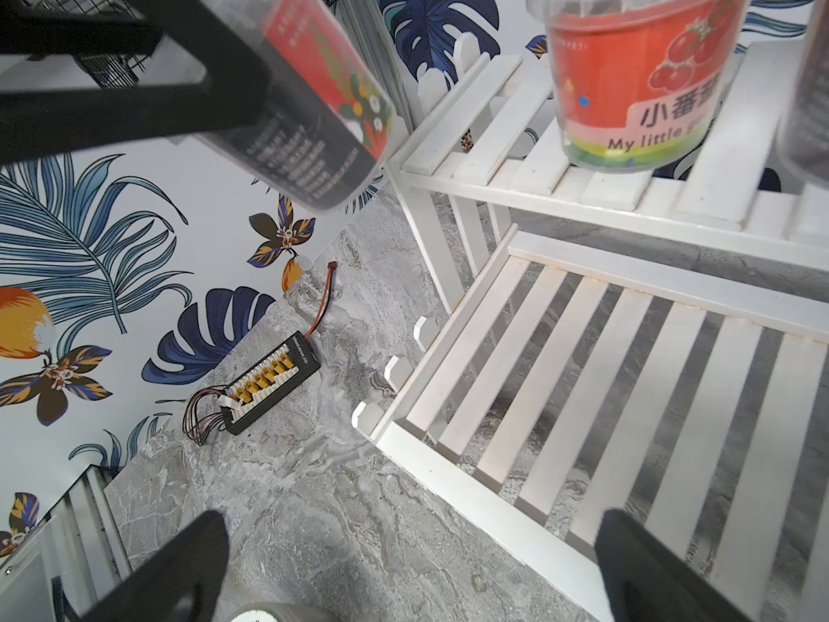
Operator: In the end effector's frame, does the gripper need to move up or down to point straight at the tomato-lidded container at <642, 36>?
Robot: up
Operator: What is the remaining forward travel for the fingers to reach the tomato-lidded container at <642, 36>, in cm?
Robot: 7.1
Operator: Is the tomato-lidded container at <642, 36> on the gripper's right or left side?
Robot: right
